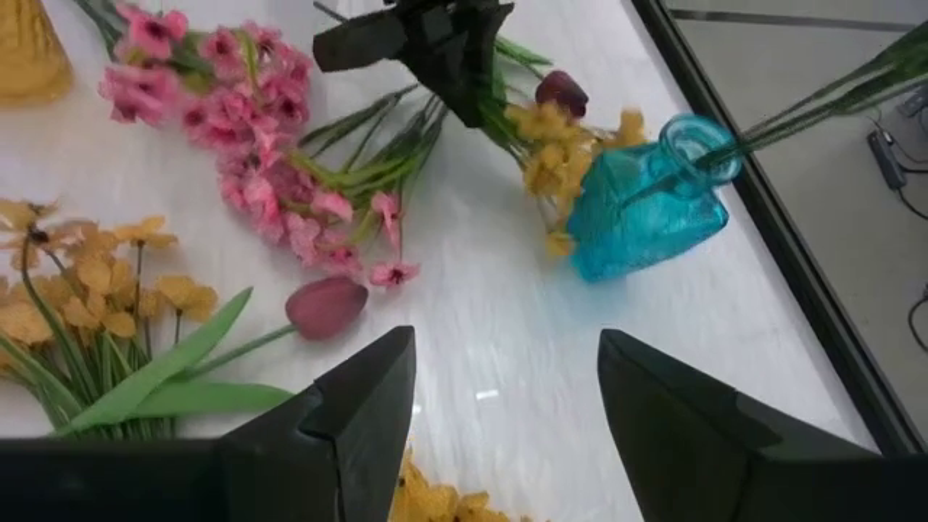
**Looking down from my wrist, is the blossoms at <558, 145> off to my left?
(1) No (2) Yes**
1

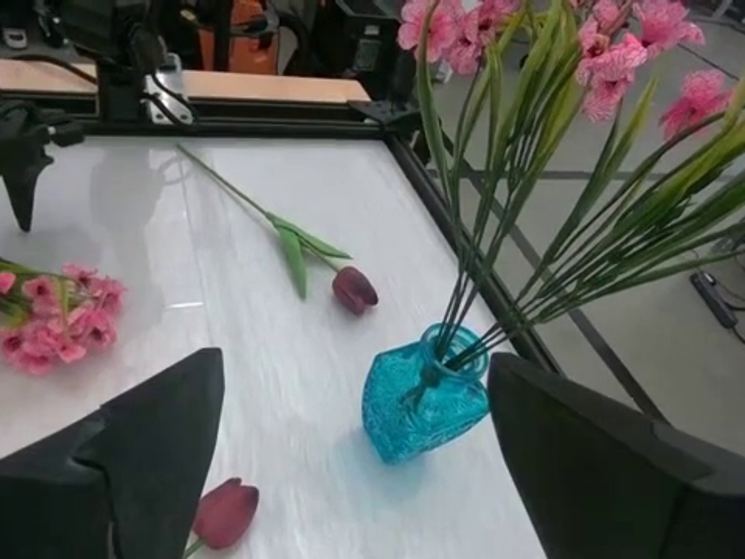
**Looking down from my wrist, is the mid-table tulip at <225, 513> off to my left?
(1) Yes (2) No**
1

